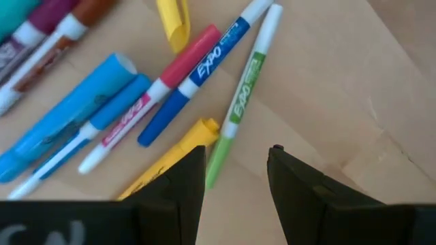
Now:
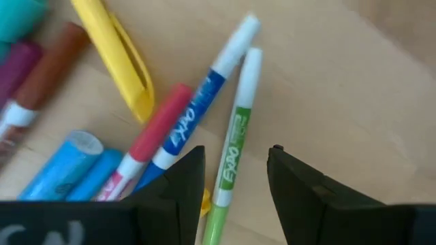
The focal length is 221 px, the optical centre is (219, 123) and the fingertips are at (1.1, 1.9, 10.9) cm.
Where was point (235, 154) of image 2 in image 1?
[247, 92]
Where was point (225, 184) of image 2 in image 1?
[234, 117]
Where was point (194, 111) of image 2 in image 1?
[220, 50]
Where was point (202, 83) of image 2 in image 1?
[231, 27]
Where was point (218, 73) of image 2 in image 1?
[245, 19]
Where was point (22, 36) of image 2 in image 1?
out of view
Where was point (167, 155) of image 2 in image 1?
[191, 84]
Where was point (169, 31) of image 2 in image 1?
out of view
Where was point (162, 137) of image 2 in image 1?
[190, 69]
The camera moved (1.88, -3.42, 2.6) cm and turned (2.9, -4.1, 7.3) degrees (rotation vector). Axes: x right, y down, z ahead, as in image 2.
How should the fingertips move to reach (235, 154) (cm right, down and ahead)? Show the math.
In image 1: (247, 92)
Lens distortion: small
With the camera's turn undone = (247, 92) rotated by (-2.9, 4.1, -7.3) degrees = (259, 99)
Shift in y = 99 - 154 = -55 px
Pixels from centre = 99 - 123 = -24 px
Depth = (focal length * move down - pixels from centre * move ahead) / shift = (221 * (-3.42) - (-24) * 2.6) / (-55) = (-755.82 - (-62.4)) / (-55) = -693.42 / (-55) = 12.6 cm
Right of the camera = (x - centre x) * depth / focal length = (235 - 219) * 12.6 / 221 = 0.9 cm
Down from the camera = (y - centre y) * depth / focal length = (154 - 123) * 12.6 / 221 = 1.8 cm
Offset = (right, down, depth) - fingertips = (0.9, 1.8, 12.6) - (1.1, 1.9, 10.9) = (-0.2, -0.1, 1.7) cm
Between the fingers? no
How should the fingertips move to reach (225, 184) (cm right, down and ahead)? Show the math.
In image 1: (234, 117)
Lens distortion: small
With the camera's turn undone = (234, 117) rotated by (-2.9, 4.1, -7.3) degrees = (250, 125)
Shift in y = 125 - 184 = -59 px
Pixels from centre = 125 - 123 = 2 px
Depth = (focal length * move down - pixels from centre * move ahead) / shift = (221 * (-3.42) - 2 * 2.6) / (-59) = (-755.82 - 5.2) / (-59) = -761.02 / (-59) = 12.9 cm
Right of the camera = (x - centre x) * depth / focal length = (225 - 219) * 12.9 / 221 = 0.4 cm
Down from the camera = (y - centre y) * depth / focal length = (184 - 123) * 12.9 / 221 = 3.6 cm
Offset = (right, down, depth) - fingertips = (0.4, 3.6, 12.9) - (1.1, 1.9, 10.9) = (-0.7, 1.7, 2.0) cm
Between the fingers? no
